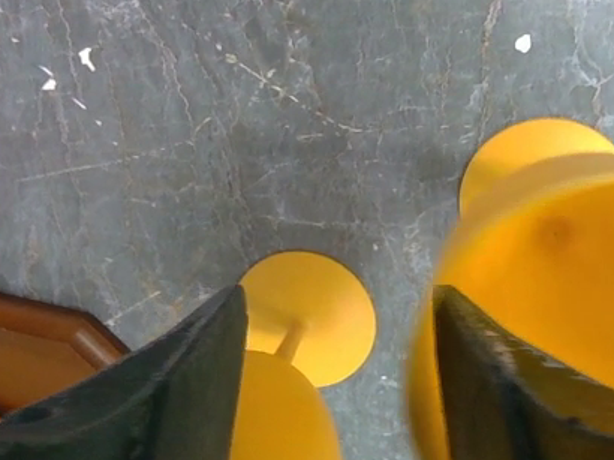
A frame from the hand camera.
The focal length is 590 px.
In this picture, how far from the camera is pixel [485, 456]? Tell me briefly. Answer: The distance from the camera to pixel [485, 456] is 8.9 centimetres.
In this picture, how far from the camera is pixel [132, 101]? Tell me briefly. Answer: The distance from the camera to pixel [132, 101] is 28.8 centimetres.
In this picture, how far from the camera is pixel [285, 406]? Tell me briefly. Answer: The distance from the camera to pixel [285, 406] is 17.7 centimetres.
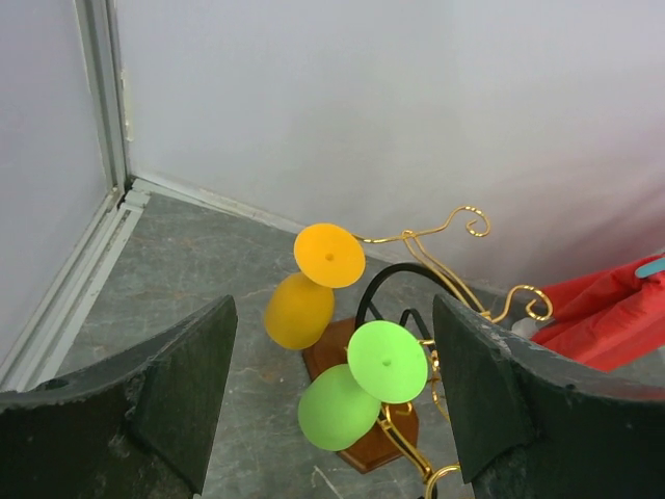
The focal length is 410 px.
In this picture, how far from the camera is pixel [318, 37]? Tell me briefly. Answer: The distance from the camera to pixel [318, 37] is 47.8 centimetres.
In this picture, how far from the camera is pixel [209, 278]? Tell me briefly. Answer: The distance from the camera to pixel [209, 278] is 63.9 centimetres.
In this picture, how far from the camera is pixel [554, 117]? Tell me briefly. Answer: The distance from the camera to pixel [554, 117] is 51.2 centimetres.
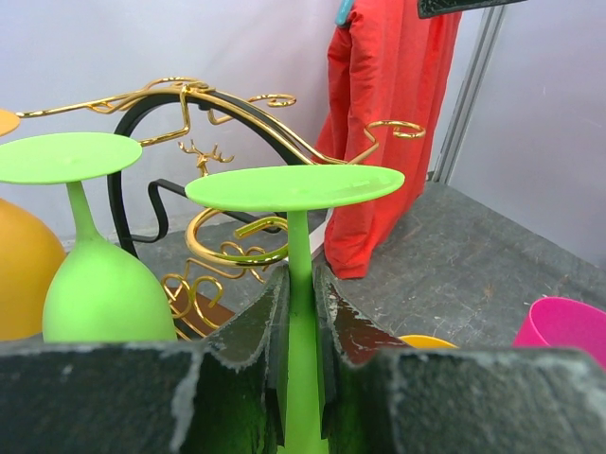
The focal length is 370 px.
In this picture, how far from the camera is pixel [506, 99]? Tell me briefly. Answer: The distance from the camera to pixel [506, 99] is 80.4 centimetres.
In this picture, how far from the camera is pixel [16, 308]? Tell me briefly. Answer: The distance from the camera to pixel [16, 308] is 29.1 centimetres.
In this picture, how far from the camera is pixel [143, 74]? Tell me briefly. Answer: The distance from the camera to pixel [143, 74] is 48.5 centimetres.
